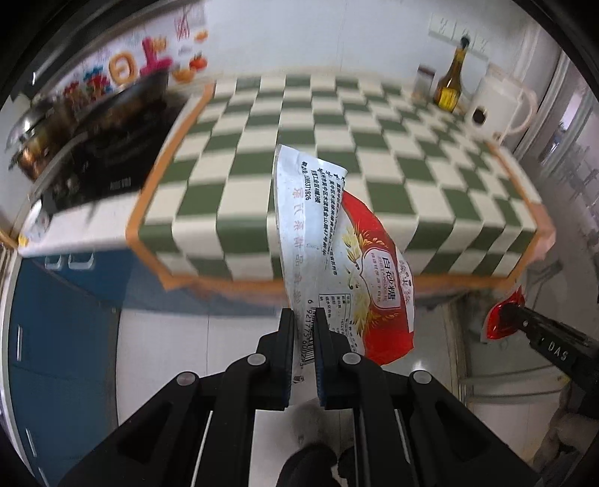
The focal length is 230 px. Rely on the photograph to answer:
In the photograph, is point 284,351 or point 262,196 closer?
point 284,351

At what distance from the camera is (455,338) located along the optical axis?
908 millimetres

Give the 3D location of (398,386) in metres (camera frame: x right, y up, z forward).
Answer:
(0.034, -0.045, 0.064)

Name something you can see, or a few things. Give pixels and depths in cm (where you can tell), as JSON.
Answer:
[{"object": "checkered counter", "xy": [337, 124], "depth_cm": 42.0}, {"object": "blue cabinet", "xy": [63, 337]}, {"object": "brown bottle", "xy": [449, 89], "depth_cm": 43.6}, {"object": "sugar bag", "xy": [337, 258], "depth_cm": 14.5}]

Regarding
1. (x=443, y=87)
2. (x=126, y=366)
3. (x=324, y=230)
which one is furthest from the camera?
(x=126, y=366)

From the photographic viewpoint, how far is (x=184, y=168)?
35.6cm

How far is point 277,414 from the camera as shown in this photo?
2.529 ft

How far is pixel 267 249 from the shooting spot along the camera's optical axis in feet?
1.131

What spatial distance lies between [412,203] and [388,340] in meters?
0.232

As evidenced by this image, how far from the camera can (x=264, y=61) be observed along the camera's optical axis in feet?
1.610

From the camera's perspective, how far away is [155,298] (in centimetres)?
68.0

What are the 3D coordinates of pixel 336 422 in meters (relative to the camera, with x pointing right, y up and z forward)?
(0.155, -0.693, 0.752)

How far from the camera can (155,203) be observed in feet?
1.042

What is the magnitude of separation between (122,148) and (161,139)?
0.105m

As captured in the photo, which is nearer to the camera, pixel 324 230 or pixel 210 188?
pixel 324 230

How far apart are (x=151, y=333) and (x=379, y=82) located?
141.6cm

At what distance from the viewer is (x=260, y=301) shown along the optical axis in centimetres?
53.1

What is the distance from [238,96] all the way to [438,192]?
1.813 feet
